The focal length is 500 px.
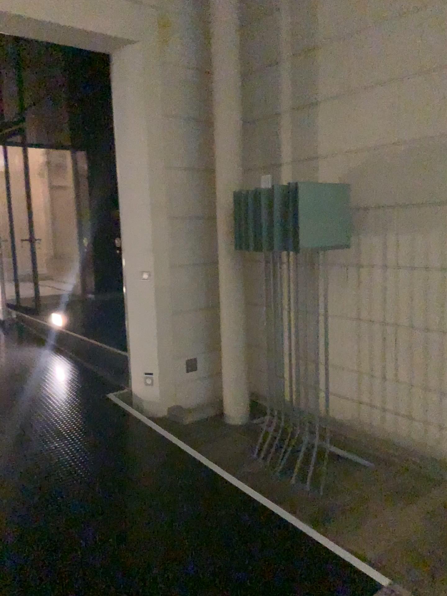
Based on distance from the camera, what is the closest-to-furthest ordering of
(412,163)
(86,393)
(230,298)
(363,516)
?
(363,516) < (412,163) < (230,298) < (86,393)

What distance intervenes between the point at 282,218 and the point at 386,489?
5.65 ft

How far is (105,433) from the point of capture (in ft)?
11.5

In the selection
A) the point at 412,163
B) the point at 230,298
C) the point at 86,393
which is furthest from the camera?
the point at 86,393

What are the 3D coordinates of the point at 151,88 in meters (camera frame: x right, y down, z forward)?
(-0.56, -1.61, 3.92)

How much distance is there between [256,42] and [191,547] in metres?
3.75

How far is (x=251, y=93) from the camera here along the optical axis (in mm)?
4188

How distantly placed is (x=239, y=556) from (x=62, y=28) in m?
3.46

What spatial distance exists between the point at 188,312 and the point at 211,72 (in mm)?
2029

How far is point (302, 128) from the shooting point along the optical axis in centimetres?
385

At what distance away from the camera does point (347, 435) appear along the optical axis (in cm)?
349

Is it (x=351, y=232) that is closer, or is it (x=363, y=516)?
(x=363, y=516)

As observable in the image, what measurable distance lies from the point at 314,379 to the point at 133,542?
4.91 feet

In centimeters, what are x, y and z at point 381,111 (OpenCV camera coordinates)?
(106, -120, 330)

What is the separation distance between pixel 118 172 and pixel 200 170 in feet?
2.42

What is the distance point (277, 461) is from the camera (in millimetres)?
3262

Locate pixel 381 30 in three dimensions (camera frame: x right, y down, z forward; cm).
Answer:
(104, -170, 323)

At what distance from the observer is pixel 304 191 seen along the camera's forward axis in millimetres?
2938

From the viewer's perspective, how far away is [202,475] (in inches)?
118

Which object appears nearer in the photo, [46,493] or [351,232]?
[46,493]

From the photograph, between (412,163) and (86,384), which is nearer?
(412,163)

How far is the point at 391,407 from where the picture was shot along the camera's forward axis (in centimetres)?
349

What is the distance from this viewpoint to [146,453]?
3215mm
